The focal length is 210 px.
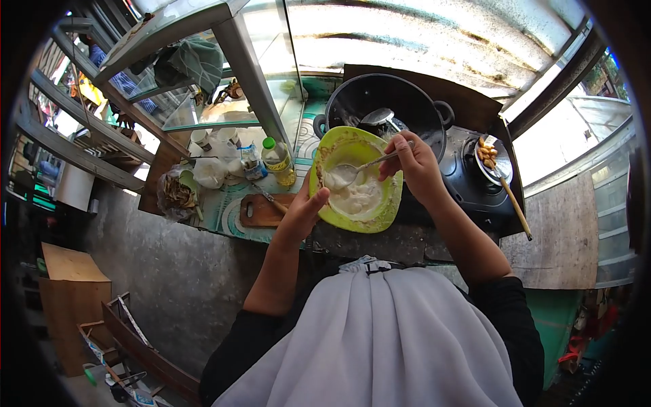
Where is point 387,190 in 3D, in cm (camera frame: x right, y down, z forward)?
(11.5, -1.9, 37.6)

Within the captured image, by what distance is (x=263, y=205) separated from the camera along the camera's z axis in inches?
27.67

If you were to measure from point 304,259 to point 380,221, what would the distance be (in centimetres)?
38.5

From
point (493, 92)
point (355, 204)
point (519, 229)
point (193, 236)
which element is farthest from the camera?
point (193, 236)

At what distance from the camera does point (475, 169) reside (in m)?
0.655

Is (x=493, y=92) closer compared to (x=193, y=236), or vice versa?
(x=493, y=92)

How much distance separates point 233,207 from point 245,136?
0.286m

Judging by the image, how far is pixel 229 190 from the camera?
0.740 metres

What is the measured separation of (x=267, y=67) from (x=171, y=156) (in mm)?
576

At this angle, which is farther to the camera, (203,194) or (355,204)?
(203,194)

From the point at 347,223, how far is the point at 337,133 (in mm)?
147

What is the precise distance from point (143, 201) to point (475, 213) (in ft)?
4.271

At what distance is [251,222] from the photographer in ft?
2.265

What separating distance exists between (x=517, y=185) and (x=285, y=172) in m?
0.973

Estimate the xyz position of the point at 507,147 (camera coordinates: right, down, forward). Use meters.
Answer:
(0.835, -0.245, 0.660)

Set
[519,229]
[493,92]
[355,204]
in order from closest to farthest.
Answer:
[355,204], [493,92], [519,229]

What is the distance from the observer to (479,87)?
57.9 cm

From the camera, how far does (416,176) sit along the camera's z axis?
266mm

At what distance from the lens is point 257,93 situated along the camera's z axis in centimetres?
36.9

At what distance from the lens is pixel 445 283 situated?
0.702ft

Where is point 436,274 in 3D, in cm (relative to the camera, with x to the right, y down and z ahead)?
(14.9, 10.0, 24.0)

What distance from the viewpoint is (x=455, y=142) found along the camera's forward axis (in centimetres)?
66.5

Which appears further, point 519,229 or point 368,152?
point 519,229
